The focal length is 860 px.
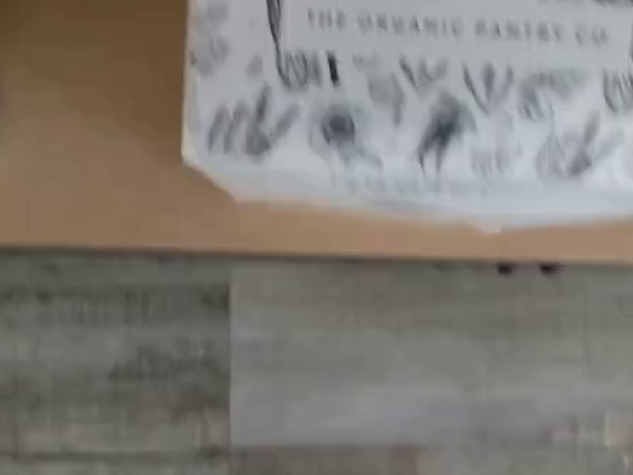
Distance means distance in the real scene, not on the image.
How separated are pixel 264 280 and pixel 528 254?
5.50 inches

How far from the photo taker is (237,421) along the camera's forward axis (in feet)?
1.464

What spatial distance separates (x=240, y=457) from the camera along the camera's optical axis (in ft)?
1.462

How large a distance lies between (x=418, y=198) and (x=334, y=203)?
0.061 m

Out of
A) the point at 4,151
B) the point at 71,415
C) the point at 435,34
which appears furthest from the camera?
the point at 71,415

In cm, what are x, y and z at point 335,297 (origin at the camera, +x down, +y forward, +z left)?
(3.1, 45.0, -1.0)

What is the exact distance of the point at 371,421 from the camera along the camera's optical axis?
17.65 inches

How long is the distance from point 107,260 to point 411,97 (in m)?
0.290

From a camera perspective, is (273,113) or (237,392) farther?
(237,392)

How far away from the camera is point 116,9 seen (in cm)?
37.5

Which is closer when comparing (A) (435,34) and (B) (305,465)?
(A) (435,34)

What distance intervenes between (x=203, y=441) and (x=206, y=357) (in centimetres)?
4.3

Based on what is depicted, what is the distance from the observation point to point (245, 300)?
0.449 m

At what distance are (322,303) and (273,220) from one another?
0.291ft

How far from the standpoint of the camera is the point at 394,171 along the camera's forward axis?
0.197 meters

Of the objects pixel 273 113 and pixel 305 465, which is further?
pixel 305 465

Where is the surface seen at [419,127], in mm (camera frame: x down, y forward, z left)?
(-25, 193, -23)

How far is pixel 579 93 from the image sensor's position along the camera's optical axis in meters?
0.191

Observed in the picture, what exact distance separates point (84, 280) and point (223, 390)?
0.302 ft

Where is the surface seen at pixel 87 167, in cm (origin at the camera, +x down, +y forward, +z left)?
(-3.0, 37.3, 9.9)

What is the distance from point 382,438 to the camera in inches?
17.64

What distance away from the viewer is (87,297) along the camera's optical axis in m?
0.446

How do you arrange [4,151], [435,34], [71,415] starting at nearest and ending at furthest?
[435,34] → [4,151] → [71,415]
